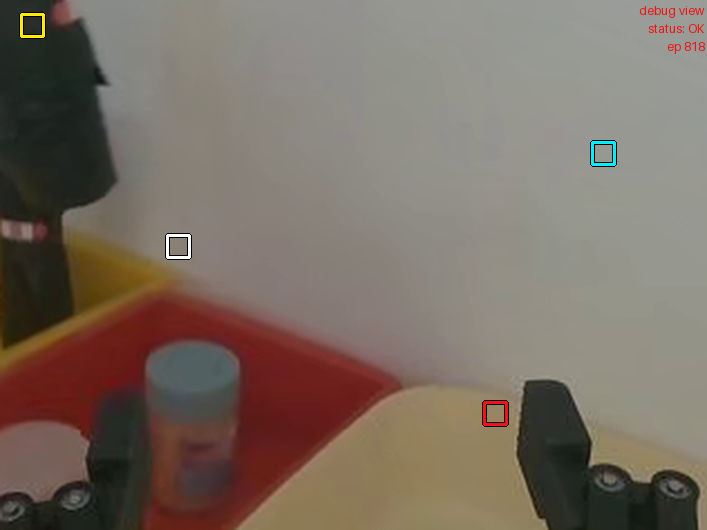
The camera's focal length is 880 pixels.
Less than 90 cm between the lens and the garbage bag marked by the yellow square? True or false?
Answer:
True
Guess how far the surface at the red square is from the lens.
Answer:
46.7 cm
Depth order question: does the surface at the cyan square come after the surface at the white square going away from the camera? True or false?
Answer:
False
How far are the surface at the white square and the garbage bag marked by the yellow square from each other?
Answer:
21.1 cm
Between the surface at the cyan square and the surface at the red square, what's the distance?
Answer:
14.6 cm
